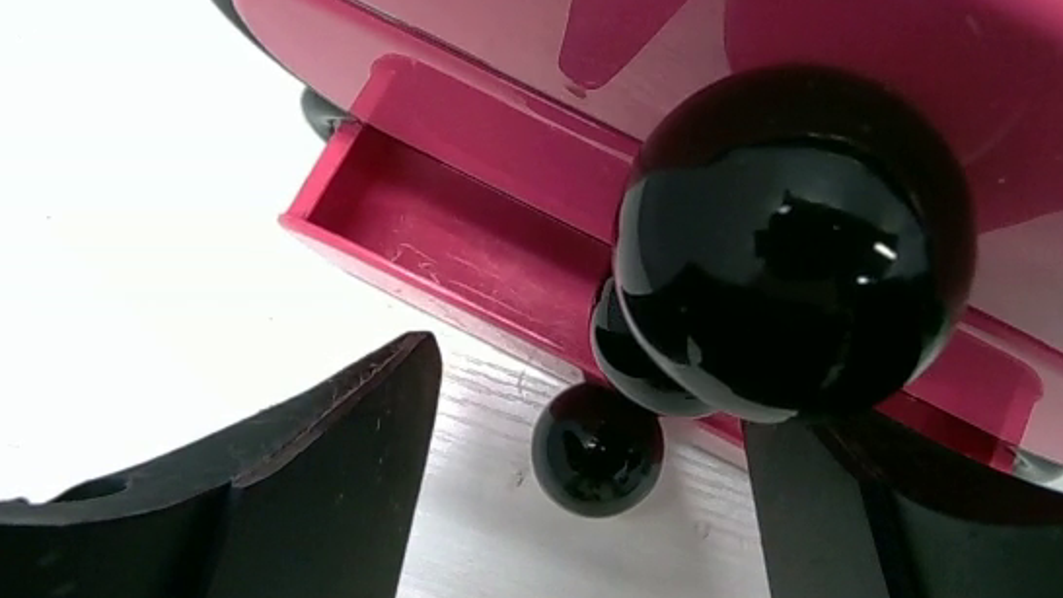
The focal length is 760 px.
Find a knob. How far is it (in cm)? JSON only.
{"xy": [793, 252], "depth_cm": 5.7}
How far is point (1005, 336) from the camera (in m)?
0.10
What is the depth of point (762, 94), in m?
0.06
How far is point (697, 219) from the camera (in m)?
0.06
